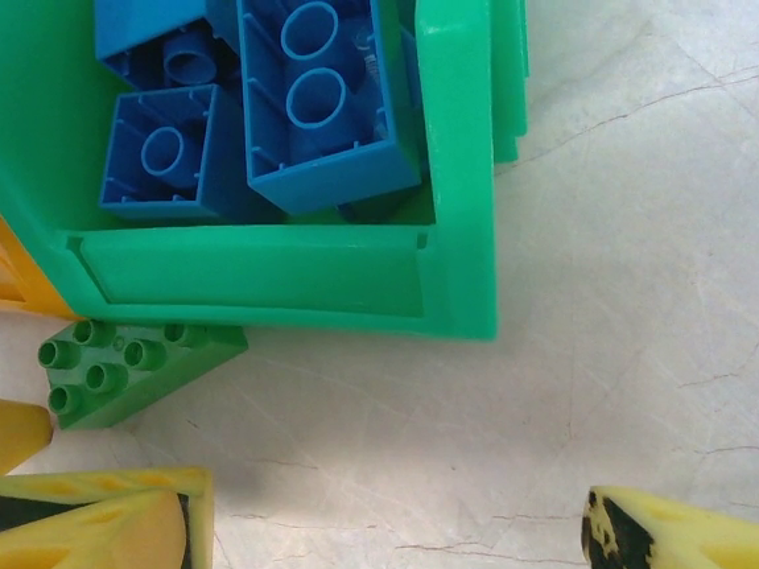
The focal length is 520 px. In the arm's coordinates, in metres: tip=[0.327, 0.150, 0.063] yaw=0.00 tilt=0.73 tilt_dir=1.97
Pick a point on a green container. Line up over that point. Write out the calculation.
Green container: at (34, 102)
Spot straight below the gripper: (444, 483)
Gap right in the picture ≈ -0.086 m
Gap up in the picture ≈ 0.095 m
Picture right, in the arm's axes = (cos(yaw), sin(yaw)) = (cos(0.00), sin(0.00)) = (1.000, 0.000)
Picture up, in the arm's axes = (-sin(yaw), cos(yaw)) = (0.000, 1.000)
Move = gap right × picture right + gap up × picture up = -0.086 × (1.000, 0.000) + 0.095 × (0.000, 1.000) = (-0.086, 0.095) m
New position = tip + move = (0.327, 0.150) + (-0.086, 0.095) = (0.241, 0.245) m
Length of the move = √((-0.086)² + 0.095²) = 0.128 m
Already lined up (within 0.02 m)? 0.128 ≥ 0.02, so no
